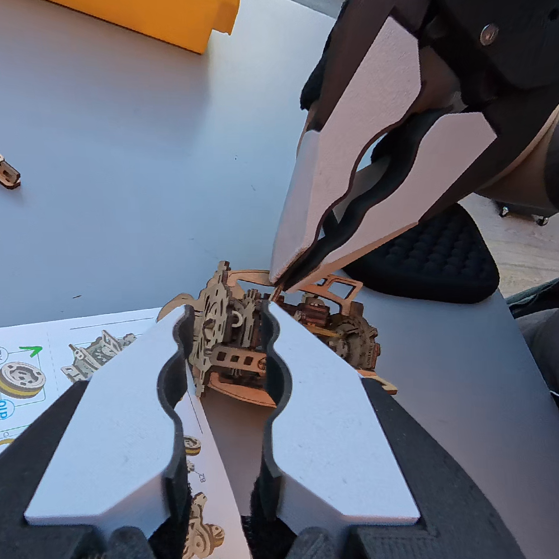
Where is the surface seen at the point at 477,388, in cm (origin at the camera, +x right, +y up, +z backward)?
(15.5, -9.1, -30.6)

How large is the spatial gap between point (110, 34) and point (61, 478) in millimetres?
405

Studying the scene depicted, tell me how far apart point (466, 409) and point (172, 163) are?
0.295 m

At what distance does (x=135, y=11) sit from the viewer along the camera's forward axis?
1.173 feet

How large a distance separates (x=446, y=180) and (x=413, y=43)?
0.167 feet

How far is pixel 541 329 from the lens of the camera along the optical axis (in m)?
0.385

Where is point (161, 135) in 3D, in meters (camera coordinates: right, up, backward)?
(-0.099, 0.114, -0.308)

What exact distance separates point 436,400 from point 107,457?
0.267m

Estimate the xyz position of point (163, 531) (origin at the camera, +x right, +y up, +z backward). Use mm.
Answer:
(-54, -117, -147)

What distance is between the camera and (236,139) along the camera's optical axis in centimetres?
35.0

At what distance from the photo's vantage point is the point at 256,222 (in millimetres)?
300

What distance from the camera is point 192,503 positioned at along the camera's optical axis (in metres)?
0.158

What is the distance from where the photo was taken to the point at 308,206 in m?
0.161

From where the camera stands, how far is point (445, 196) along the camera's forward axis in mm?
172

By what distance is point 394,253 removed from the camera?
32.4cm

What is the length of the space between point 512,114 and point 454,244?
8.68 inches

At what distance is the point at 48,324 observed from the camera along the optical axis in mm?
181
